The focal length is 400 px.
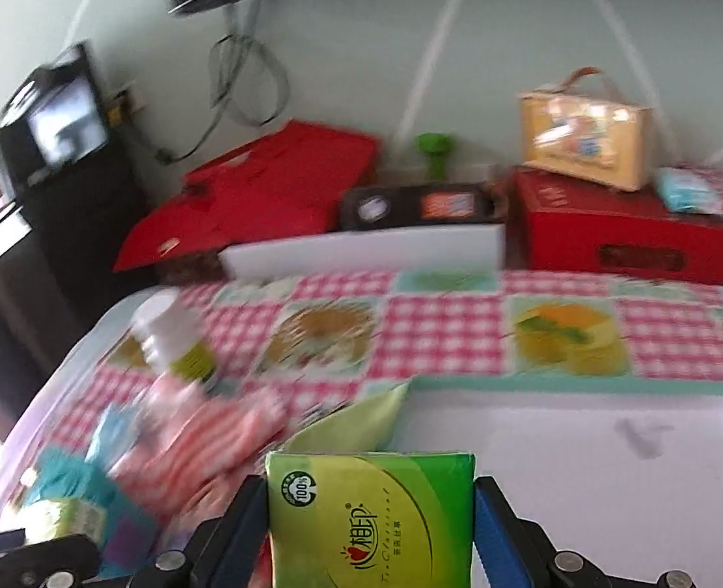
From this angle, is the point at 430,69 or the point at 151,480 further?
the point at 430,69

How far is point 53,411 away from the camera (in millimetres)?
393

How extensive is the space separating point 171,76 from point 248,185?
494 millimetres

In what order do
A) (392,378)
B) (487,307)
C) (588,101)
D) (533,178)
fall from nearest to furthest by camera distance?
(392,378) < (487,307) < (588,101) < (533,178)

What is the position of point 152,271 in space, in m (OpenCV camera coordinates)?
(-0.474, -0.070, 0.830)

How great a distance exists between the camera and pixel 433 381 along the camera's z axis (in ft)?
0.94

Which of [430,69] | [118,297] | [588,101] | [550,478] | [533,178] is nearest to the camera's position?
[550,478]

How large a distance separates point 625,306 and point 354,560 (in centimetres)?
38.5

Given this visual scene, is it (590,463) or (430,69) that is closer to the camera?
(590,463)

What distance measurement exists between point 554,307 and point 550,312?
0.036 feet

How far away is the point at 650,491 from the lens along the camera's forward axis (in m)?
0.19

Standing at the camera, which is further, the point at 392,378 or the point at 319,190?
the point at 319,190

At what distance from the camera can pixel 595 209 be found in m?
0.47

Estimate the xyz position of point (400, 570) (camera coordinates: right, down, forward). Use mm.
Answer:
(11, 76, 92)

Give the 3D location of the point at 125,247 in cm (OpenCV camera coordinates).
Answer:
(-48.5, -12.0, 72.8)

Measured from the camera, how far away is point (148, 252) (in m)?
0.69

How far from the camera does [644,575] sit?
0.477 feet

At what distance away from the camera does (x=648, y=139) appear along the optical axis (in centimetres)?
47.1

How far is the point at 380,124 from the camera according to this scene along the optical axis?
73.7 centimetres

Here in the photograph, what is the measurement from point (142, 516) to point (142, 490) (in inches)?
0.76

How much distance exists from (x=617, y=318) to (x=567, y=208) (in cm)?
20.2

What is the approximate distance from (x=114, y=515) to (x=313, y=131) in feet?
2.26

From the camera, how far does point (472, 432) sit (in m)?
0.27
